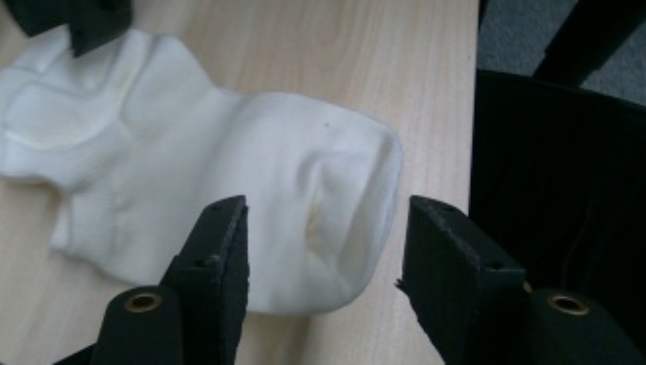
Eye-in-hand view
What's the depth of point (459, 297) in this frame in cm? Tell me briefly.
About 7.9 cm.
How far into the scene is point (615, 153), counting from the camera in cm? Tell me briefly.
Maybe 29.9 cm.
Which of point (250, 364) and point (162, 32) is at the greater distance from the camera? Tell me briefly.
Probably point (162, 32).
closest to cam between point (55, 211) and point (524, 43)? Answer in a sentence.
Point (55, 211) is nearer the lens.
